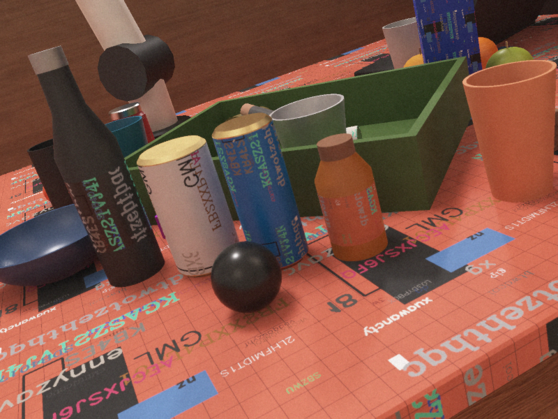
**Range to the can at <261, 186>? A rough figure will do.**
about 18 in

**How far does the bottle at <97, 177> lie from the point of view of this shot? A rough figure will do.**
about 20 in

**Depth estimate for the bowl at <44, 241>, please. A rough figure will do.**
about 27 in

**Checking: how far is point <371, 101> from my camera right now? A rough figure will do.**
about 32 in

